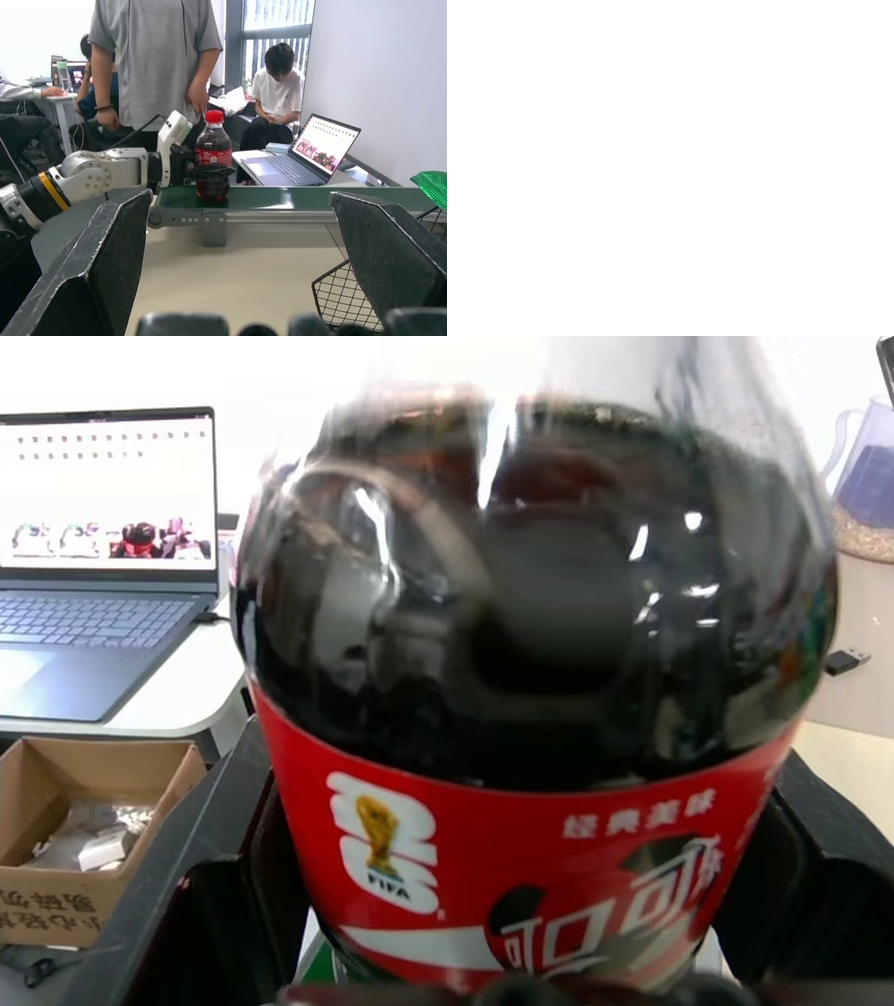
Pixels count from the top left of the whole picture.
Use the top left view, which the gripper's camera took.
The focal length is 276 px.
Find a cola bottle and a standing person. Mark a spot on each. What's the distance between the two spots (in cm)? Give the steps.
Cola bottle: pixel (212, 158), depth ≈ 45.0 cm
Standing person: pixel (153, 63), depth ≈ 97.5 cm
Difference in the image plane ≈ 42.1 cm
Depth difference = 97.5 - 45.0 = 52.5 cm
Total distance = √(difference in the image plane² + depth difference²) = √(42.1² + 52.5²) = 67.3 cm
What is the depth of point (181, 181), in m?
0.471
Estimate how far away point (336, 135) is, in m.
1.022
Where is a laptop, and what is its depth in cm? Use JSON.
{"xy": [324, 144], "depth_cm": 107.1}
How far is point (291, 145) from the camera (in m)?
1.269
